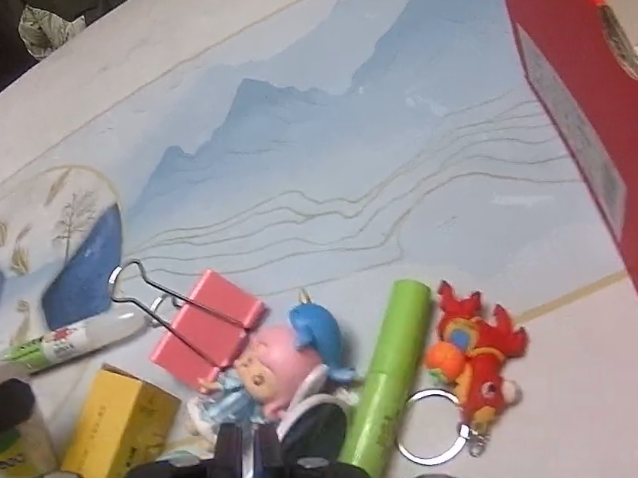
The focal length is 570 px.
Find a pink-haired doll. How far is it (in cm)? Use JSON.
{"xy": [274, 370], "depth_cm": 22.6}
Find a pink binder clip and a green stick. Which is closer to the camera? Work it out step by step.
Pink binder clip: at (206, 329), depth: about 26.2 cm
Green stick: at (388, 378), depth: about 21.1 cm
Compare the depths: 21.1 < 26.2
Closer: green stick
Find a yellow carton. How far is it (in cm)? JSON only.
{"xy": [119, 425], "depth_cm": 24.4}
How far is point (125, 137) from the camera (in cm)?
40.4
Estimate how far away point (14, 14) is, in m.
3.284
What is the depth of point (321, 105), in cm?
31.5
